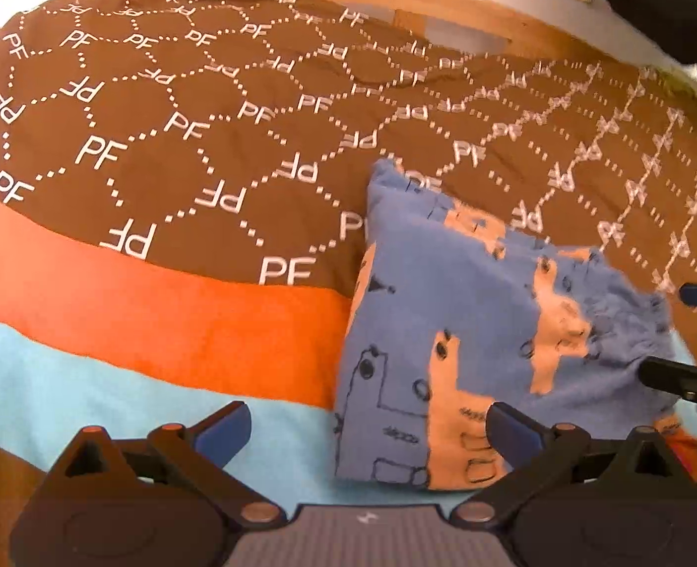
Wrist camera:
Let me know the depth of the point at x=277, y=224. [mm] Its depth is about 240 millimetres.
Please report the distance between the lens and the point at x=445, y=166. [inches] Looks like 12 inches.
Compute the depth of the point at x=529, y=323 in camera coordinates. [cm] Approximately 18 centimetres.
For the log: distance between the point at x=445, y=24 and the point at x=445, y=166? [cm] It comes to 32 centimetres.
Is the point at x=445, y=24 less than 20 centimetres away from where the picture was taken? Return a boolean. false
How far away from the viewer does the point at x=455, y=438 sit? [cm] Approximately 14 centimetres.
